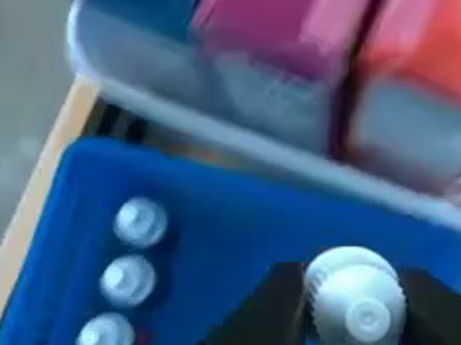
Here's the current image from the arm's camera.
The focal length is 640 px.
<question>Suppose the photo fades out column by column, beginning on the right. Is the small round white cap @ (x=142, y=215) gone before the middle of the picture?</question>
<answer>No.</answer>
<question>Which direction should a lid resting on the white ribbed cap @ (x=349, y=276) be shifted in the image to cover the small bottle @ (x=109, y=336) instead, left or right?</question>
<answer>Left.</answer>
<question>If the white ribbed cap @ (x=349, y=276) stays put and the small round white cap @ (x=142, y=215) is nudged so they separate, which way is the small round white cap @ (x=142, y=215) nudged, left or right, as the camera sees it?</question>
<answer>Left.</answer>
